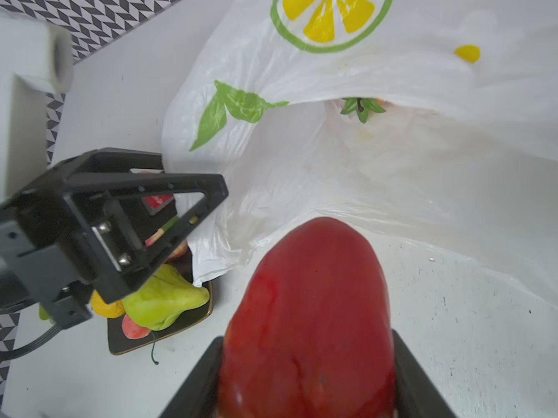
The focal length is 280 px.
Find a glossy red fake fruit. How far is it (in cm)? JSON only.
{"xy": [309, 311], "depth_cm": 7.5}
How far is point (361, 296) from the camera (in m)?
0.080
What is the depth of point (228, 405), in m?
0.068
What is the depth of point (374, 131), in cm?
27.1
